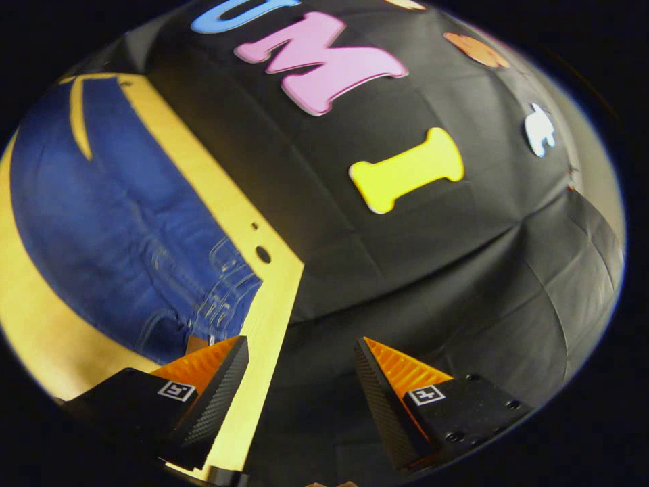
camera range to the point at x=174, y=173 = 36.6 centimeters
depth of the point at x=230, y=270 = 36.9 centimeters
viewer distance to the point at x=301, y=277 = 72.8 centimeters
